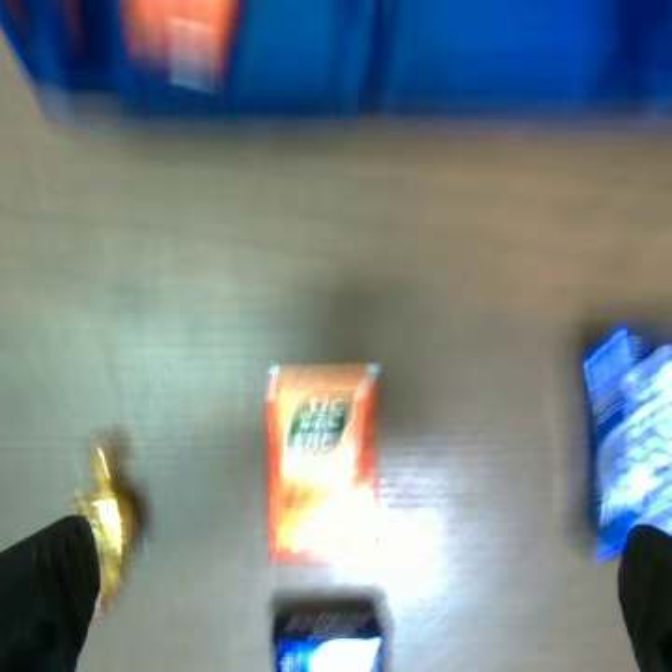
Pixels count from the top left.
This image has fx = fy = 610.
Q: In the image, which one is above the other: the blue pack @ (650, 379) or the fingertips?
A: the blue pack @ (650, 379)
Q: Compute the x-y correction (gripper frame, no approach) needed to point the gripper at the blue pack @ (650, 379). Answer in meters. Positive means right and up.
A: (0.107, -0.036)
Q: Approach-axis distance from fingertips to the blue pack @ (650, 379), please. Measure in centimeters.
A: 12.2
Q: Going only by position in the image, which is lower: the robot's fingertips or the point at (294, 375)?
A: the robot's fingertips
